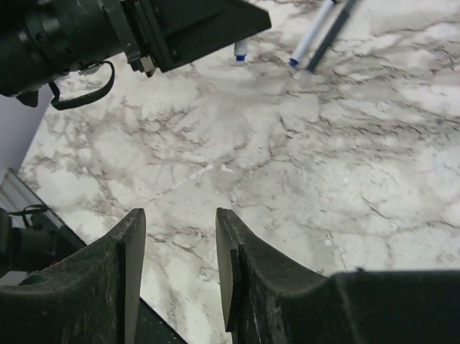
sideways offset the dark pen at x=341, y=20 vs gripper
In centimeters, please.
right by 14.7cm
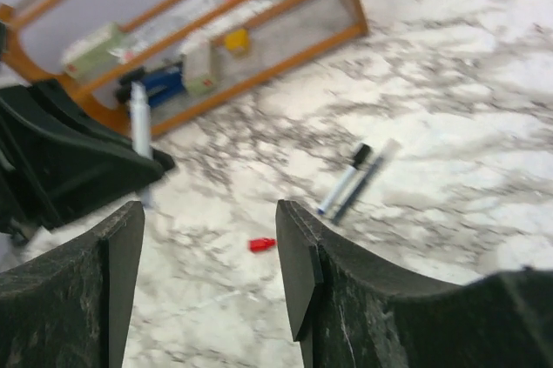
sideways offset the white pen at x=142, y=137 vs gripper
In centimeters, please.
left by 4.5cm
